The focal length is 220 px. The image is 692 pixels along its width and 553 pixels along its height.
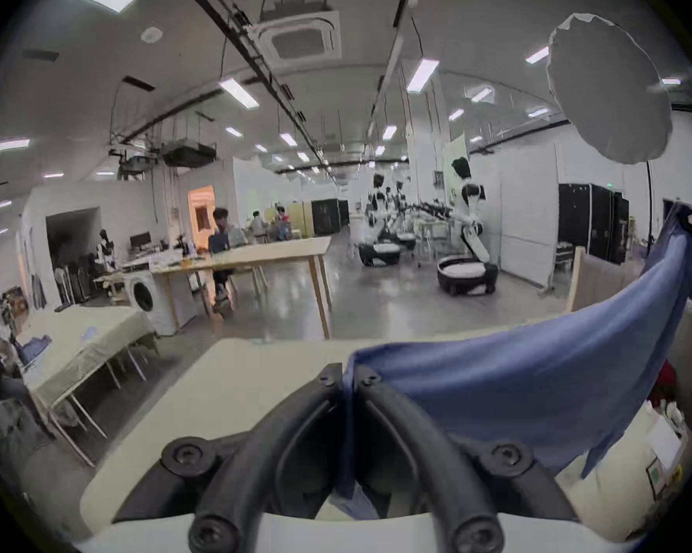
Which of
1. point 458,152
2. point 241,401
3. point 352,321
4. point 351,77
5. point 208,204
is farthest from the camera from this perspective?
point 208,204

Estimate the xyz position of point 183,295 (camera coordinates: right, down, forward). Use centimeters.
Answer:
(-185.9, 23.1, 209.5)

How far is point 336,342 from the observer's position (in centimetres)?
100.1

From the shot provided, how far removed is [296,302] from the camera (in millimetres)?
2690

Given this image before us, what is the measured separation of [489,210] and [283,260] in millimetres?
3097

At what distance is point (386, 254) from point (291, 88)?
5.96 metres

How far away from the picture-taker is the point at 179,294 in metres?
2.03

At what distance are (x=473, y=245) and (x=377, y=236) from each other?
5.838 feet

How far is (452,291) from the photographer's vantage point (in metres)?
2.31

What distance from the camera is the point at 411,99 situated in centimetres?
443.3

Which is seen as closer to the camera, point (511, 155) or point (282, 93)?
point (511, 155)

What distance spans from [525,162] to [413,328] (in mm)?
2532

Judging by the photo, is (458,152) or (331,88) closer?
(458,152)

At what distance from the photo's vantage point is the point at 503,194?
2481mm

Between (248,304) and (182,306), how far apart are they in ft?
2.84

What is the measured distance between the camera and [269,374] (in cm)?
79.8

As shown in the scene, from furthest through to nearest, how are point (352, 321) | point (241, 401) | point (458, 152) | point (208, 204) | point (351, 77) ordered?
point (208, 204) > point (351, 77) > point (458, 152) > point (352, 321) > point (241, 401)

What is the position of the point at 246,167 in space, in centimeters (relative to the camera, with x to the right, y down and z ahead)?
(-331.7, -358.9, 628.4)

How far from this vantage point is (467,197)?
1.98 m

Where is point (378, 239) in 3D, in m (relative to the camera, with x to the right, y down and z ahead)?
(0.587, -0.674, 3.949)

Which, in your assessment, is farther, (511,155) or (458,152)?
(458,152)

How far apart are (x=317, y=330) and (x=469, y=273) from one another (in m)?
1.70

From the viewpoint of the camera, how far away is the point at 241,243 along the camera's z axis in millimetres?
2596
